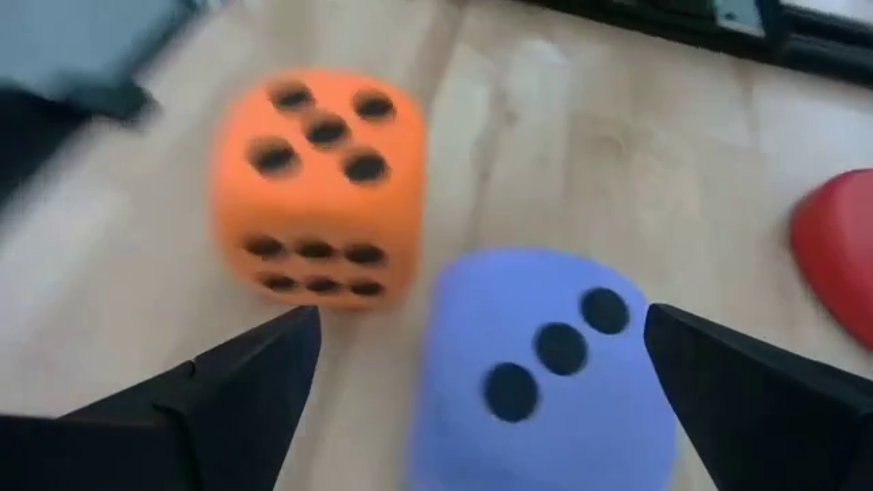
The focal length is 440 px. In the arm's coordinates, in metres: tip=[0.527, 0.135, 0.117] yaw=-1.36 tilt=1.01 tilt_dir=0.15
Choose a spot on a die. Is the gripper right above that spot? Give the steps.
Die: at (317, 172)
Going straight down, the gripper lands at: (439, 436)
Error right in the picture ≈ -0.052 m
Error up in the picture ≈ 0.065 m
Picture right, in the arm's axes = (cos(yaw), sin(yaw)) = (cos(-1.36), sin(-1.36)) = (0.209, -0.978)
Picture up, in the arm's axes = (-sin(yaw), cos(yaw)) = (0.978, 0.209)
Move = error right × picture right + error up × picture up = -0.052 × (0.209, -0.978) + 0.065 × (0.978, 0.209) = (0.053, 0.064) m
New position = tip + move = (0.527, 0.135) + (0.053, 0.064) = (0.580, 0.199) m
Length of the move = √(0.053² + 0.064²) = 0.083 m
Lined up (within 0.02 m)? 0.083 ≥ 0.02, so no
